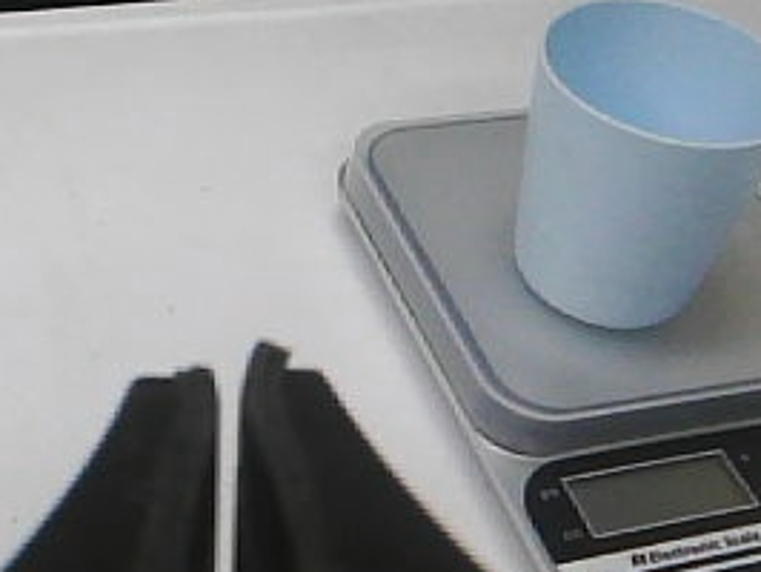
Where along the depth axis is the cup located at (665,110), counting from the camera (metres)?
Roughly 0.447 metres.
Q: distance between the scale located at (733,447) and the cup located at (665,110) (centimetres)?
10.5 centimetres or so.
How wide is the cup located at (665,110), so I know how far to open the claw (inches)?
My estimate is 2.5 inches.
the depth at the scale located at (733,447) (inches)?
16.7 inches from the camera.
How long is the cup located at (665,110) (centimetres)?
I'd guess 10.2 centimetres.
